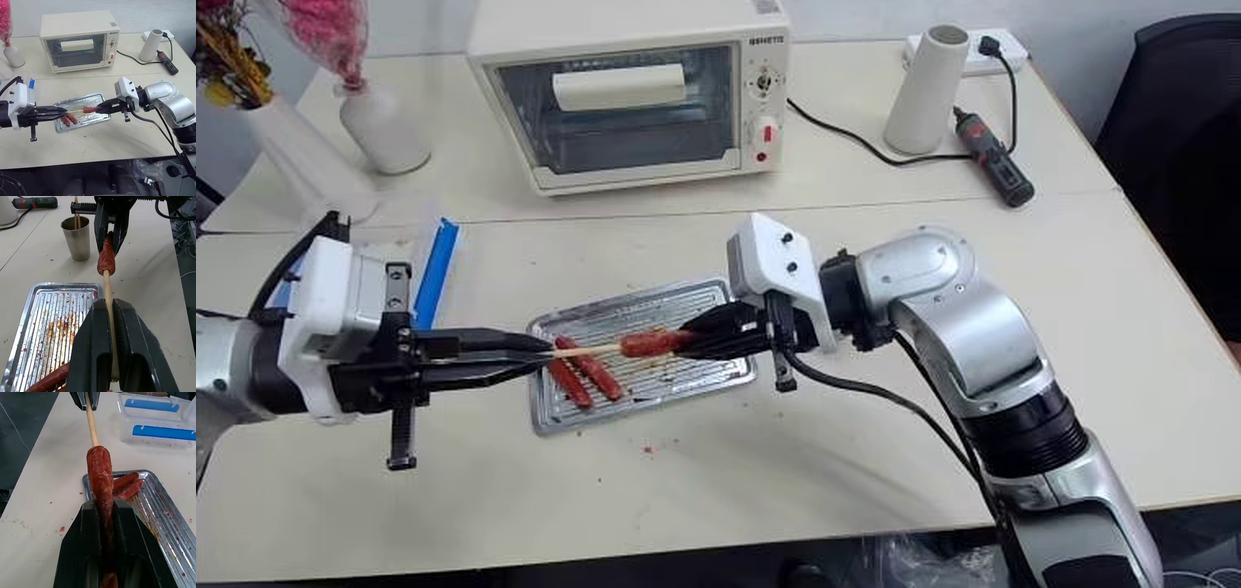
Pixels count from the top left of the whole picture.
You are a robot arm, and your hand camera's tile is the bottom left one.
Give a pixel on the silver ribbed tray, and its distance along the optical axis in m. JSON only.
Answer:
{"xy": [163, 527], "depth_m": 0.227}

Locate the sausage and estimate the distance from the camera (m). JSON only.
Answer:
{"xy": [100, 473], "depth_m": 0.091}

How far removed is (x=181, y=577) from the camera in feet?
0.61

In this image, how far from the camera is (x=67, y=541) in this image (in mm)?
63

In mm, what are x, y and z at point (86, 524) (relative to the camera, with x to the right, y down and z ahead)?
(-5, 14, 66)

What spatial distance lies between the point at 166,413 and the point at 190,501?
1.001ft

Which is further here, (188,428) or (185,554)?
(188,428)

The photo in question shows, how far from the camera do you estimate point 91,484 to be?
94 millimetres

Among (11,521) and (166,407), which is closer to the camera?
(11,521)

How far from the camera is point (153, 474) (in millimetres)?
295

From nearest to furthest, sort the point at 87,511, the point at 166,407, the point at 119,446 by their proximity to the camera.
the point at 87,511, the point at 119,446, the point at 166,407

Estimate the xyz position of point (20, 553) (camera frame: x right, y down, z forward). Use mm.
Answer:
(-90, 73, 184)

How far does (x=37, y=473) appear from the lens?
0.27 meters

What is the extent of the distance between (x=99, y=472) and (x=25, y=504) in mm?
177

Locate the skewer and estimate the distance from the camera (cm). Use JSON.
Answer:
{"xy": [90, 422], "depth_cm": 14.0}

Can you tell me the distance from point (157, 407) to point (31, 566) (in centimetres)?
48.3

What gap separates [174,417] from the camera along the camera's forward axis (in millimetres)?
482

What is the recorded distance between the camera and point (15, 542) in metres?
0.19

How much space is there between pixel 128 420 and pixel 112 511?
0.983 ft

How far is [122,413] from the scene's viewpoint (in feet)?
1.13
